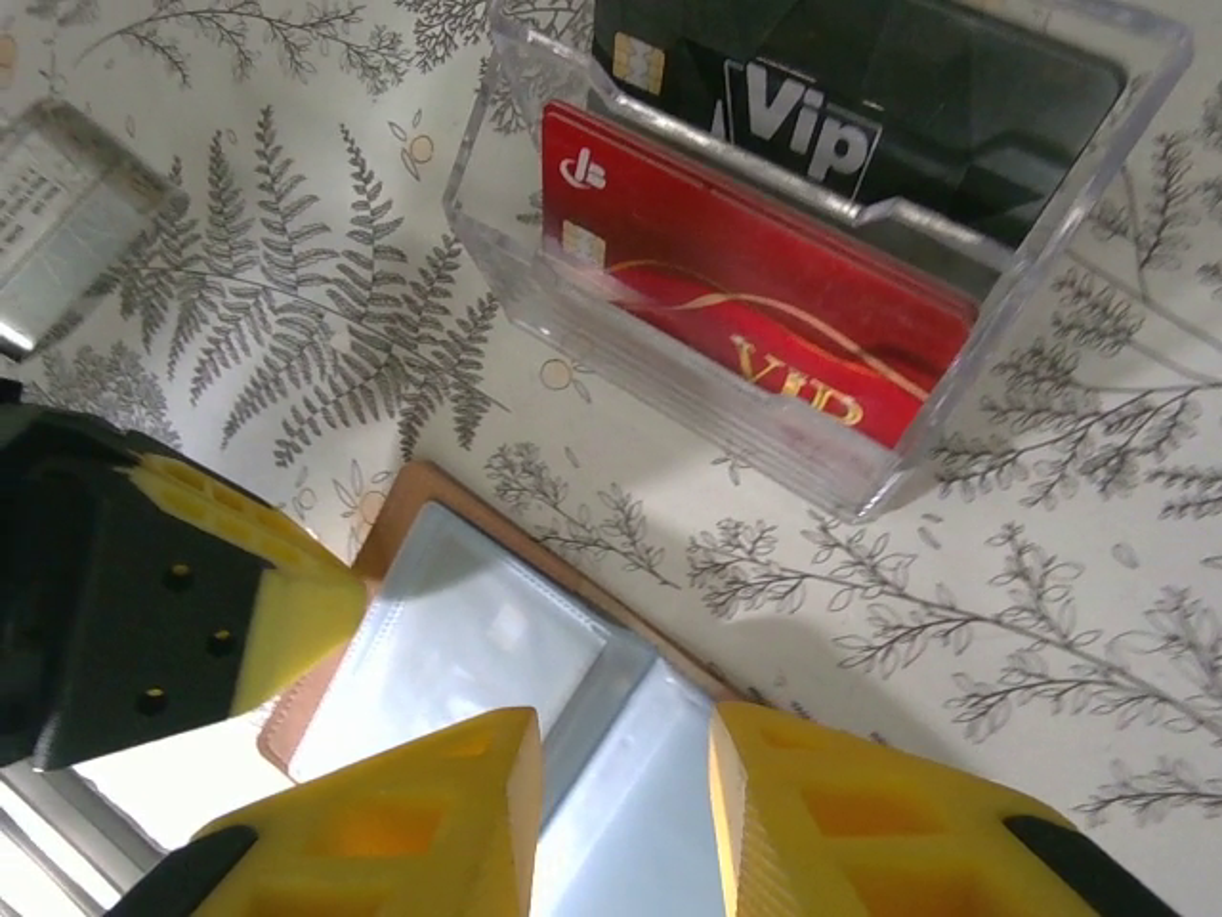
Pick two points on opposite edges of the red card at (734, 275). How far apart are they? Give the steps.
Actual span ≈ 8.5 cm
Endpoints: (542, 180), (939, 378)
Span in pixels = √((939 - 542)² + (378 - 180)²) = 444 px
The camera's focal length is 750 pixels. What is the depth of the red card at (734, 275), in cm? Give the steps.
Depth = focal length · actual span / span in pixels = 750 · 8.5 / 444 = 14.4 cm
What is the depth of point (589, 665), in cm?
18.1
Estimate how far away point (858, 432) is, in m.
0.145
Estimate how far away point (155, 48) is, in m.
0.232
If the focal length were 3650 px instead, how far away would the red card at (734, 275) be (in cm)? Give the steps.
Depth = focal length · actual span / span in pixels = 3650 · 8.5 / 444 = 69.9 cm
